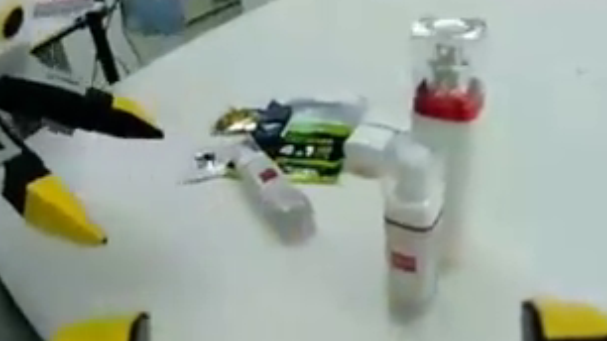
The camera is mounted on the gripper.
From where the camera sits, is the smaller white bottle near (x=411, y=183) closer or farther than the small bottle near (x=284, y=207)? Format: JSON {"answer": "closer"}
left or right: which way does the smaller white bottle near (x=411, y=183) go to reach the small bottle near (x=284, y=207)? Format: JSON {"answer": "left"}
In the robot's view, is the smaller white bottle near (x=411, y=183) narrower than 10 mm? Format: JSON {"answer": false}
